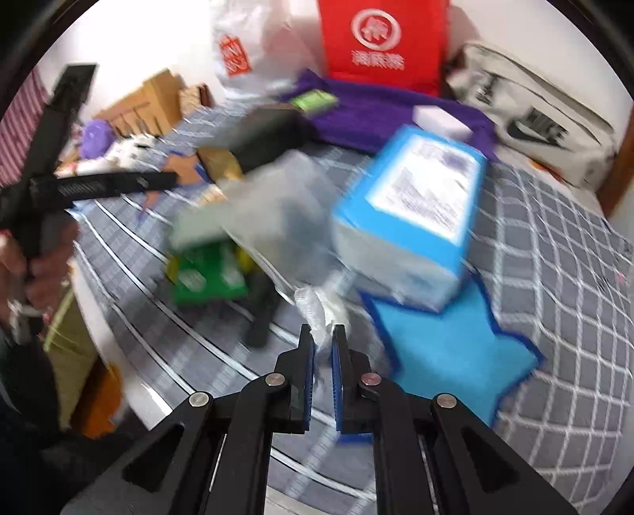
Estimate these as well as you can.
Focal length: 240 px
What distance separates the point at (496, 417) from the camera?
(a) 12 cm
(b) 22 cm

a

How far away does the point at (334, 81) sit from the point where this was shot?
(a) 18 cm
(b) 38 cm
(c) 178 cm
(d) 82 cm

b

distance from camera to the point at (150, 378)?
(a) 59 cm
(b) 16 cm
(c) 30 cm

b

